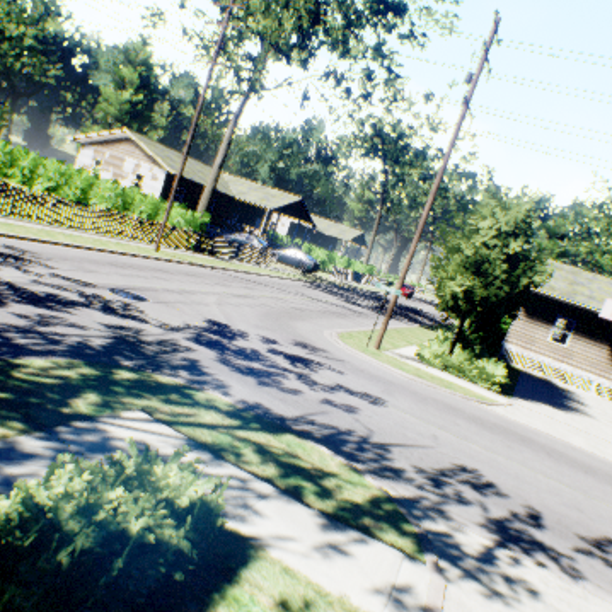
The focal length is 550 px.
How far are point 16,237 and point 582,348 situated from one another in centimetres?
2789

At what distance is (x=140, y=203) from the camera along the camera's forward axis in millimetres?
32820

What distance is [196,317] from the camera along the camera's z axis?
1496cm

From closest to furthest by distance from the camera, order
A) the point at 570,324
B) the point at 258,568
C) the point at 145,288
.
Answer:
the point at 258,568
the point at 145,288
the point at 570,324

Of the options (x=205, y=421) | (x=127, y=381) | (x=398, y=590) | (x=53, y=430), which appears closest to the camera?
(x=398, y=590)

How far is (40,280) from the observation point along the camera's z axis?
1310cm

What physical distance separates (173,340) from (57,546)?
830 cm

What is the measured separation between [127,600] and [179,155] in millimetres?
53525

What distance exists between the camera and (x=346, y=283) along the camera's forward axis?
52.4 m

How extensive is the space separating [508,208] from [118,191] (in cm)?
2438

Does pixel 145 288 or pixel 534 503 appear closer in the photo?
pixel 534 503

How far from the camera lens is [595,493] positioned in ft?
37.6

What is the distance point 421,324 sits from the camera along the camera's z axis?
123 ft

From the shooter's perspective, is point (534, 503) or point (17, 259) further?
point (17, 259)

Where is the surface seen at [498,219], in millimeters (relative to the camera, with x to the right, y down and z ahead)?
(6665, -2993, 18933)

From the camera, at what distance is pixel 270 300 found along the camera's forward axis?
2332cm

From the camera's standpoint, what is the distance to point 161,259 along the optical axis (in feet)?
79.0

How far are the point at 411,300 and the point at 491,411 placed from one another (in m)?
49.3

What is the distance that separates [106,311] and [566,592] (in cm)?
1018

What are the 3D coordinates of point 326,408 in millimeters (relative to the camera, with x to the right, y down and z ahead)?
(410, 2058, 10914)

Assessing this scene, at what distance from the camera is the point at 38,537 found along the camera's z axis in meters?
3.62

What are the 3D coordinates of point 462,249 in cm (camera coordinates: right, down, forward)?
(553, -197, 1929)

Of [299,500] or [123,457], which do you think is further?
[299,500]
